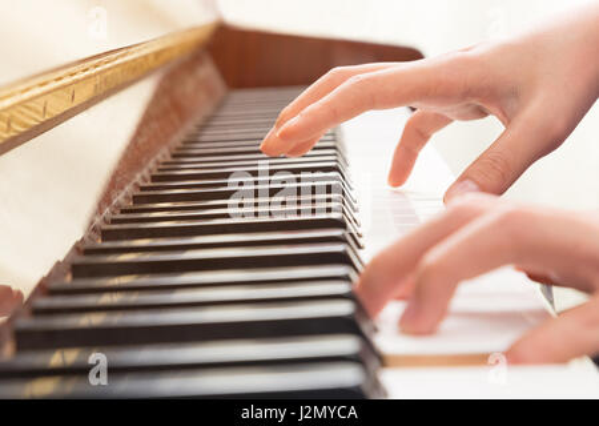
How long do you think the black piano key at (x=191, y=324) is (inches)? A rough figure will do. Tell me briefly.
Somewhere around 4 inches.
